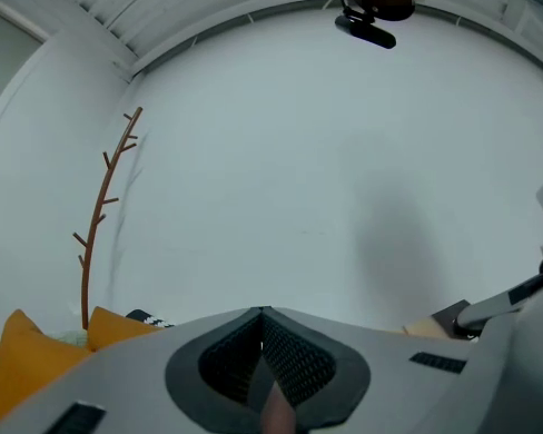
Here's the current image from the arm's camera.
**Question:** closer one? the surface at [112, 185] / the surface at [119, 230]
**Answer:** surface at [119, 230]

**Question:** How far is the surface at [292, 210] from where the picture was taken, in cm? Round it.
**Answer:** 52

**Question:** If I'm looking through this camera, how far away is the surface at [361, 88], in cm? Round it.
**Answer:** 56

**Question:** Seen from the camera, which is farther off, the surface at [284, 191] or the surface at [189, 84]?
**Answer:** surface at [189, 84]

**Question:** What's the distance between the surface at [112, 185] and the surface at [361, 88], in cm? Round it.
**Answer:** 153

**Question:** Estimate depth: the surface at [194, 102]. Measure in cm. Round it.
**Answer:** 81

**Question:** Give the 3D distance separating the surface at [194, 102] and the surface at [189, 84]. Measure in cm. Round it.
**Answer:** 27

